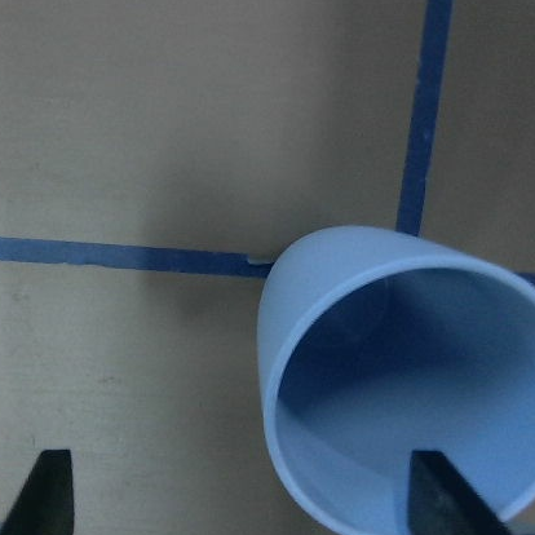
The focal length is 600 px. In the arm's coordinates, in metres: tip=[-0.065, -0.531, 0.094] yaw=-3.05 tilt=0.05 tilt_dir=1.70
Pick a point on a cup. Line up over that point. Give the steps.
Cup: at (401, 343)
Going straight down, the gripper lands at: (221, 351)
Offset right in the picture ≈ 0.071 m
Offset up in the picture ≈ 0.009 m
Picture right, in the arm's axes = (cos(yaw), sin(yaw)) = (cos(-3.05), sin(-3.05)) = (-0.996, -0.091)
Picture up, in the arm's axes = (-sin(yaw), cos(yaw)) = (0.091, -0.996)
Move = offset right · picture right + offset up · picture up = 0.071 · (-0.996, -0.091) + 0.009 · (0.091, -0.996) = (-0.070, -0.015) m
Target = tip + move = (-0.065, -0.531) + (-0.070, -0.015) = (-0.135, -0.546) m
Length of the move = √((-0.070)² + (-0.015)²) = 0.072 m
Already lined up (within 0.02 m)? 0.072 ≥ 0.02, so no
